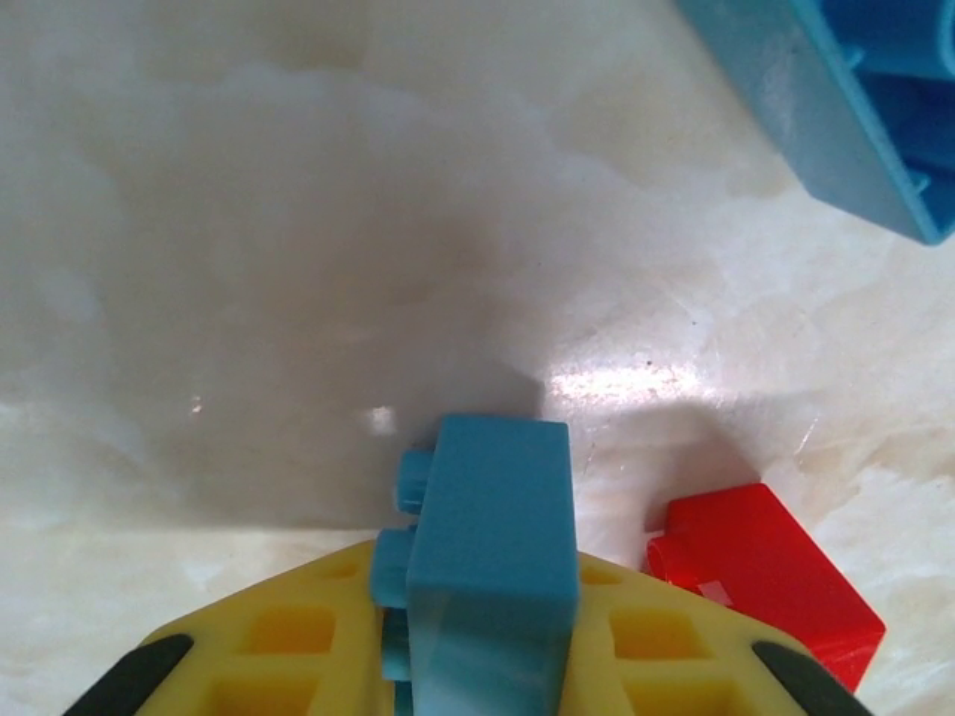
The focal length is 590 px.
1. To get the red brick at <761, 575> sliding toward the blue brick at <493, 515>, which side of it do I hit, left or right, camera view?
right
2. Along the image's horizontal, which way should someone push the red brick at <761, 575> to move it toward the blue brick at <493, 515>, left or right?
left
